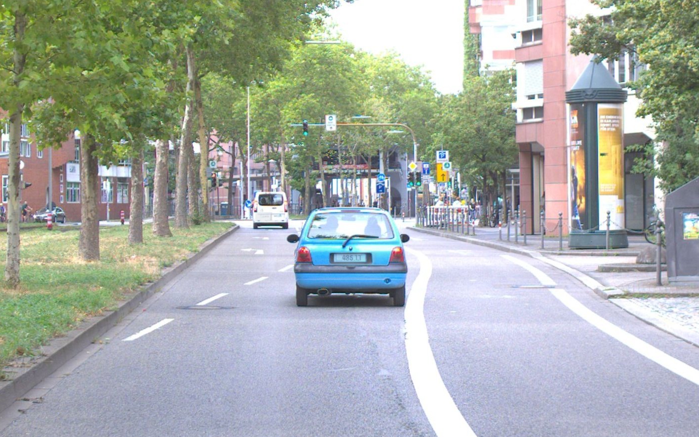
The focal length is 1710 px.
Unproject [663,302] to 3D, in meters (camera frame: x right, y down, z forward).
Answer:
(4.63, 1.23, 25.26)

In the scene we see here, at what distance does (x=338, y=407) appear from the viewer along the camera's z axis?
1244cm

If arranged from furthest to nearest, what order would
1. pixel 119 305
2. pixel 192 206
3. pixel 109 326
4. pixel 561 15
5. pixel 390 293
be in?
pixel 192 206, pixel 561 15, pixel 390 293, pixel 119 305, pixel 109 326

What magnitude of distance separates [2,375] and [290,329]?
25.1ft

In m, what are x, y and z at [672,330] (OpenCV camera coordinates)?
(3.85, 1.32, 20.39)

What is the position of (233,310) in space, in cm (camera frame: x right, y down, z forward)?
(-156, 123, 2287)

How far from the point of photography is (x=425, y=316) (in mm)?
21992

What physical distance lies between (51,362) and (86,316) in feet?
14.3

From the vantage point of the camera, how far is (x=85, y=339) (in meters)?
16.5

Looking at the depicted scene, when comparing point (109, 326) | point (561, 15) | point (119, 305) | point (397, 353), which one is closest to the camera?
point (397, 353)

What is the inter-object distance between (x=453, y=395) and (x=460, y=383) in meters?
1.06

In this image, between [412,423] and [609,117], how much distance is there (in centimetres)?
3598

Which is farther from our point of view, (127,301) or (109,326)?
(127,301)

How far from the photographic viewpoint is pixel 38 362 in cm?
1406

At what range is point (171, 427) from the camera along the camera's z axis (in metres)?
11.2

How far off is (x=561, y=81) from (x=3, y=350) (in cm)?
4657

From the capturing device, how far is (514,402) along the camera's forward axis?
12930mm

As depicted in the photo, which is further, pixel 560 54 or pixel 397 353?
pixel 560 54

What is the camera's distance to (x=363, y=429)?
11.2 metres

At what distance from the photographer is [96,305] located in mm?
19660

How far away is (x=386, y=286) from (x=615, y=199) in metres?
24.5

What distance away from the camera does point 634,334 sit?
1949 centimetres

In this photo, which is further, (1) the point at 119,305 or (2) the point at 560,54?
(2) the point at 560,54
